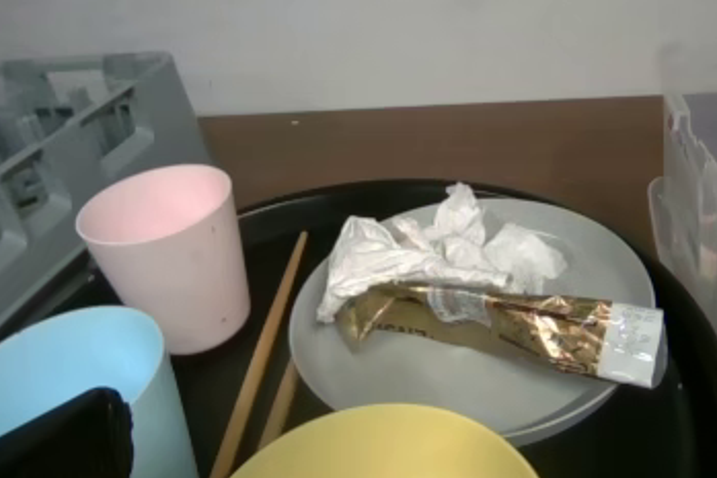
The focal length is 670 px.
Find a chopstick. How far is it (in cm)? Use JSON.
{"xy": [247, 388], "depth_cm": 32.9}
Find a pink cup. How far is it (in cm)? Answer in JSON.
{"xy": [155, 257], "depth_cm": 31.1}
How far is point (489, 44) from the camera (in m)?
0.59
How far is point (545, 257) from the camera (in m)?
0.38
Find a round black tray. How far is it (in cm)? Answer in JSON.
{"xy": [639, 470], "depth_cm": 27.0}
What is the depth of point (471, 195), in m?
0.42
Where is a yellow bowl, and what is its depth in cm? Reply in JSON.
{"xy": [379, 454], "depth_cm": 25.4}
